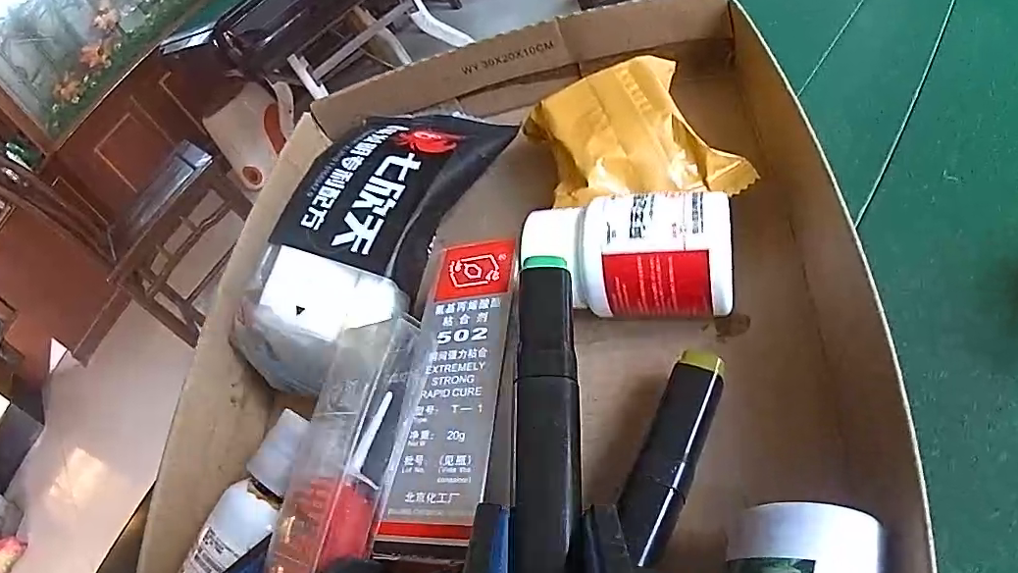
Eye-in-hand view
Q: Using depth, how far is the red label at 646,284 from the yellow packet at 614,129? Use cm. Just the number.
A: 6.6
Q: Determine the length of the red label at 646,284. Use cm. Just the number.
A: 2.7
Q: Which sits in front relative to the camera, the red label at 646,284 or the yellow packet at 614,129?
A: red label
